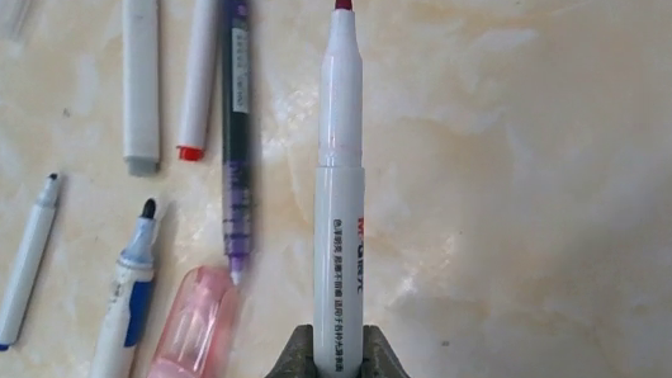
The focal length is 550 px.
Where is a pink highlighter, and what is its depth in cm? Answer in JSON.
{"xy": [195, 338], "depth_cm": 20.3}
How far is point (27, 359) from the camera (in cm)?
24.9
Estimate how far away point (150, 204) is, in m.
0.211
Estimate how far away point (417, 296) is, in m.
0.183
